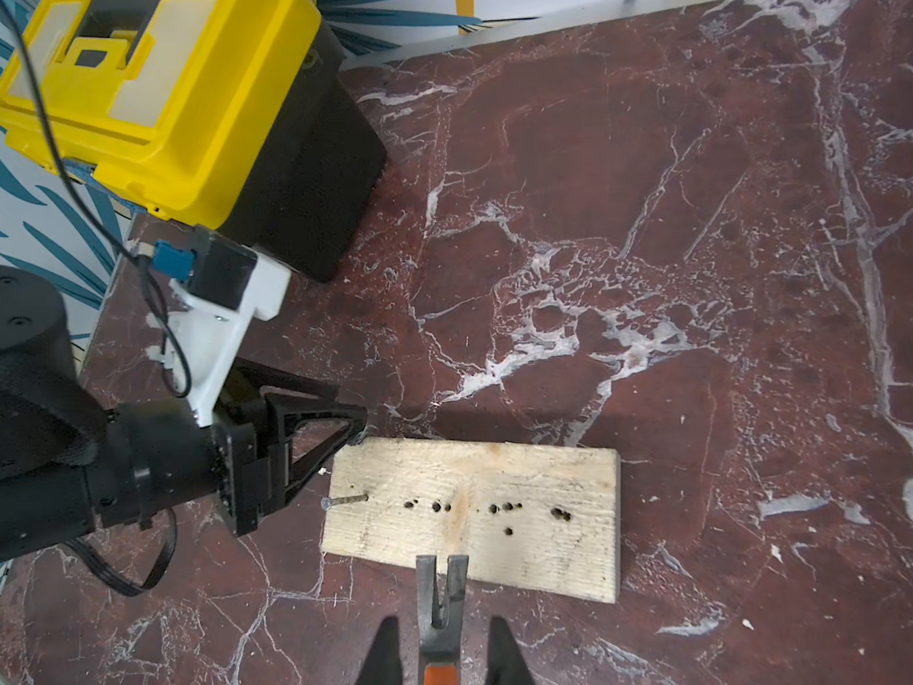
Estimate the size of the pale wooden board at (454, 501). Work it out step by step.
Actual span: about 20.0 cm
Edge pixels: (331, 483), (619, 527)
Span in pixels = sqrt((619 - 331)^2 + (527 - 483)^2) = 291 px
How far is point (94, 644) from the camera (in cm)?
46.1
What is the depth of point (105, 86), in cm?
34.3
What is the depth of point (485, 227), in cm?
38.4
